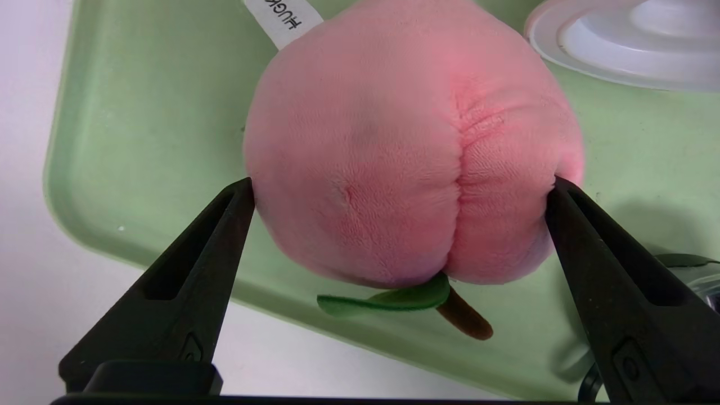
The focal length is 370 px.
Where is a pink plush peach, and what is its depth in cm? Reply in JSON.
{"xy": [404, 152], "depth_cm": 9.0}
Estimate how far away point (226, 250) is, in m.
0.09
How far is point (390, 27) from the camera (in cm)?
9.9
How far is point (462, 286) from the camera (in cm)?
19.4
